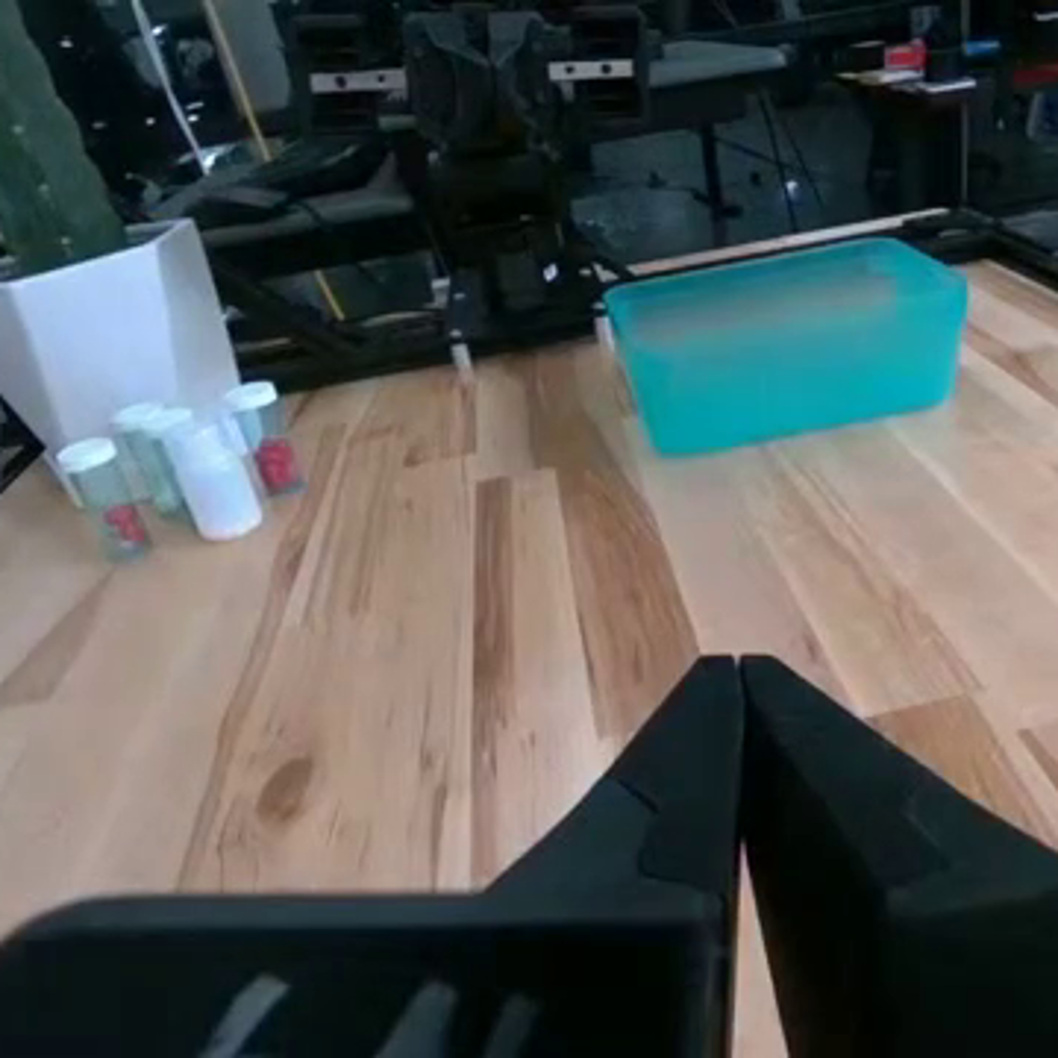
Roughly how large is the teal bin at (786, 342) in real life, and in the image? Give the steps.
True size ≈ 17.6 cm
Opposite edges: (628, 374), (965, 311)
Size in the image = √((965 − 628)² + (374 − 311)²) = 343 px
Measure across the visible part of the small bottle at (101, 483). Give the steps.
True size ≈ 6.4 cm
Opposite edges: (80, 441), (138, 556)
Size in the image = √((138 − 80)² + (556 − 441)²) = 129 px
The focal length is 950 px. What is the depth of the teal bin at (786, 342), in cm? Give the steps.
Distance = focal length × true size / size in the image = 950 × 17.6 / 343 = 48.7 cm
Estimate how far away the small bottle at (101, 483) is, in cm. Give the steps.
Distance = focal length × true size / size in the image = 950 × 6.4 / 129 = 47.1 cm
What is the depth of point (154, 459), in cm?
49.8
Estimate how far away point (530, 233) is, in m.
0.686
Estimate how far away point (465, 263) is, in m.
0.691
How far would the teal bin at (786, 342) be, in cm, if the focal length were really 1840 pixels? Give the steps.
Distance = focal length × true size / size in the image = 1840 × 17.6 / 343 = 94.4 cm
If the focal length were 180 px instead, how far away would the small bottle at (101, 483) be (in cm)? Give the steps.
Distance = focal length × true size / size in the image = 180 × 6.4 / 129 = 8.9 cm
